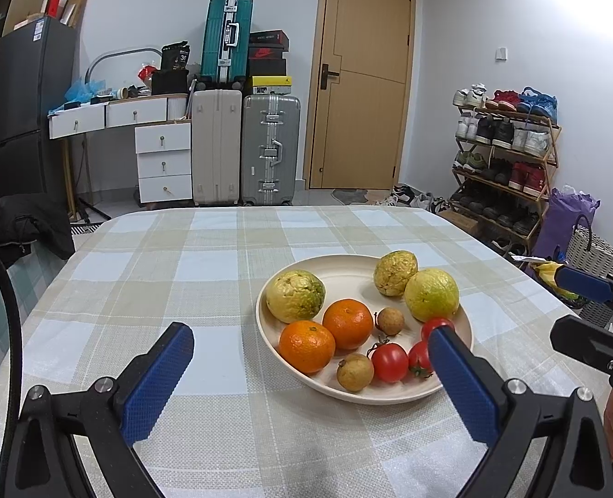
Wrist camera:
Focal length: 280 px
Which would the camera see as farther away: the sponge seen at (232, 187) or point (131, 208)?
Not in this picture.

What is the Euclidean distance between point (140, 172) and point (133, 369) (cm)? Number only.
170.8

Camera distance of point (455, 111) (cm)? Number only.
170.7

